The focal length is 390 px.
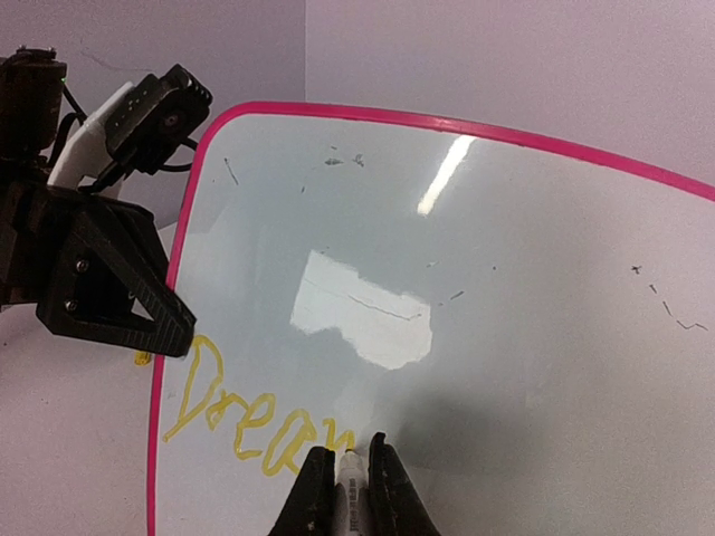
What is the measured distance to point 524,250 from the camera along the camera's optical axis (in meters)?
0.126

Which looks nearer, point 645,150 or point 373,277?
point 373,277

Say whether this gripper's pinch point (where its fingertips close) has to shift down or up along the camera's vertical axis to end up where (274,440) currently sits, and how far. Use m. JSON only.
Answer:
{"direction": "down", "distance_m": 0.020}

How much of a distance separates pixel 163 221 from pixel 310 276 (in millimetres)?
587

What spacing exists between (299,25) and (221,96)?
228 mm

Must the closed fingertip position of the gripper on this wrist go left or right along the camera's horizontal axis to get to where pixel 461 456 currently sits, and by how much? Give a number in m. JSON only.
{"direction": "right", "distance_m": 0.039}

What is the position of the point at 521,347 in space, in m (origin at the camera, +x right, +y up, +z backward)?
(0.060, -0.028, -0.124)

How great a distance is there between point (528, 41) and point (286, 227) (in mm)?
482

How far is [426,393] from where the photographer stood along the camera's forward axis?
132mm

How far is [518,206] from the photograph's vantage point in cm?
12.7

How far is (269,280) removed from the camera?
0.497 feet

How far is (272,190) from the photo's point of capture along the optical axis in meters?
0.153

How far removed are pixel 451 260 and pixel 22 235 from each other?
18.8 cm

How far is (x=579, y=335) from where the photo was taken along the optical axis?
0.387 ft

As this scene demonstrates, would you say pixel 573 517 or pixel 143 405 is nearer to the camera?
pixel 573 517

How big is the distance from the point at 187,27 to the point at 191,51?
1.71 inches

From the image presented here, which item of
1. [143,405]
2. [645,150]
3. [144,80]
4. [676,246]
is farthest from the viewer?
[645,150]

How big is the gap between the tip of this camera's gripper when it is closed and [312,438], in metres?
0.055

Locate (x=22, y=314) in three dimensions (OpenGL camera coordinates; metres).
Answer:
(-0.461, -0.064, -0.406)

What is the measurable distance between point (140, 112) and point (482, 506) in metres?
0.225

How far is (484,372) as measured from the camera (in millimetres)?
127

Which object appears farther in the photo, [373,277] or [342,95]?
[342,95]

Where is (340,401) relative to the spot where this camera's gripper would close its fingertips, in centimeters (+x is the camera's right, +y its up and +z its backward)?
(-0.6, 0.1, -4.7)

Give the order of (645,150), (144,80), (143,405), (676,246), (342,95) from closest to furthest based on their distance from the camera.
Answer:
(676,246)
(144,80)
(143,405)
(645,150)
(342,95)

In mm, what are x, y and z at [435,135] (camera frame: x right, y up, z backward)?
(32, 50, -136)

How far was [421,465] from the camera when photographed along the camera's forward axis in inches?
5.12

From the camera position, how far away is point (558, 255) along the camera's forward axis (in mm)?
122
